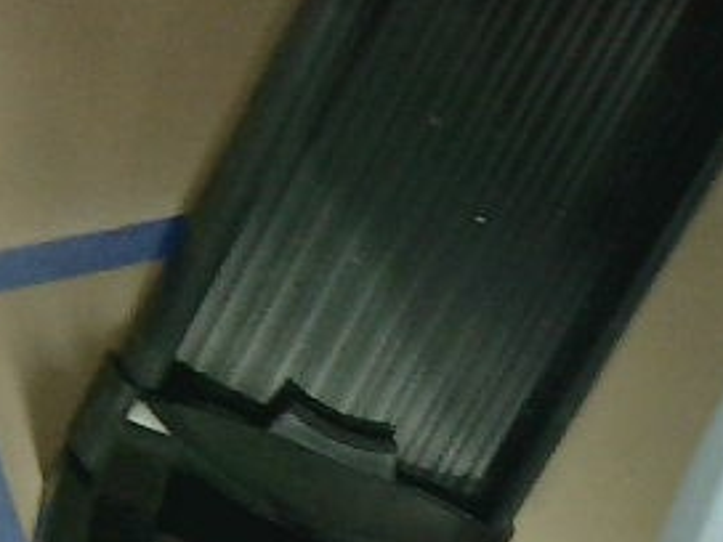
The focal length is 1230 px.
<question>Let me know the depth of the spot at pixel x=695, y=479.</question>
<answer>14.8cm.</answer>
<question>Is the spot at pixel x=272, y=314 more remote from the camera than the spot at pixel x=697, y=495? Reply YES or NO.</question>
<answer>YES.</answer>
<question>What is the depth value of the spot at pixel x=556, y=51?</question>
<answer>33.8cm.</answer>
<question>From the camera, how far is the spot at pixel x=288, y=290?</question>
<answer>34.1cm.</answer>
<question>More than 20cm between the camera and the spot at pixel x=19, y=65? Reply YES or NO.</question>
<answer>YES.</answer>
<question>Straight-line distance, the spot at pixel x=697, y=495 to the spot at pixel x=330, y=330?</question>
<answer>20.8cm.</answer>
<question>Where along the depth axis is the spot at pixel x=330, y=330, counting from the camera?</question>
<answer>34.6cm.</answer>
